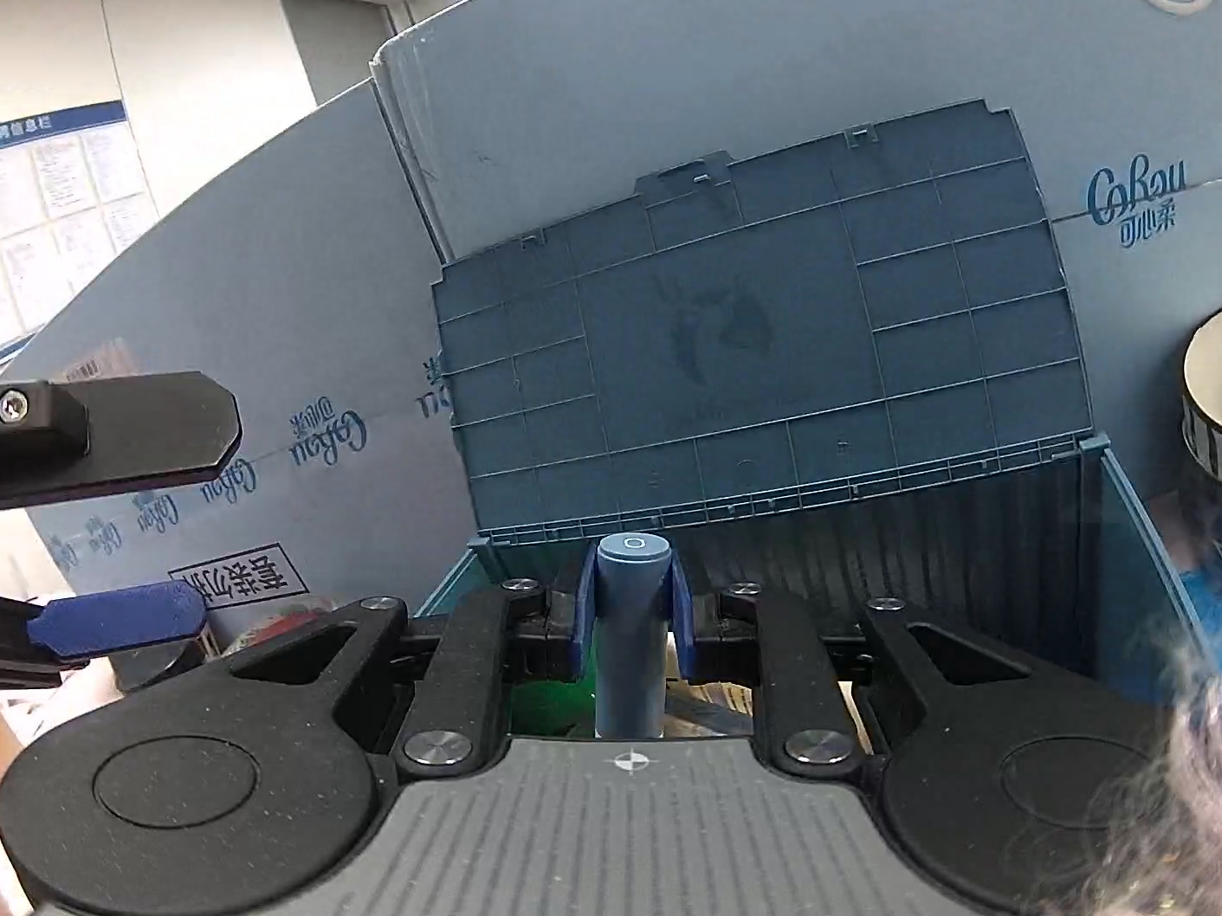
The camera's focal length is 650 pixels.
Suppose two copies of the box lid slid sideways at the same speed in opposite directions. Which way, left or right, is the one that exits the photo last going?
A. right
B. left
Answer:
B.
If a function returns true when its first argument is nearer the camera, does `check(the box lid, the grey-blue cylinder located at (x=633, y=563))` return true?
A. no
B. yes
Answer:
A.
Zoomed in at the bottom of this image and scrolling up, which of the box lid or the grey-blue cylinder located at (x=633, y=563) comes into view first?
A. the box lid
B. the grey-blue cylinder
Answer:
B.
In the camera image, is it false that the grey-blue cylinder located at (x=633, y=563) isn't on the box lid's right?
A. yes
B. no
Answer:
B.
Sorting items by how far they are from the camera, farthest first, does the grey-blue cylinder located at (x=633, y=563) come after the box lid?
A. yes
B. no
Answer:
A.
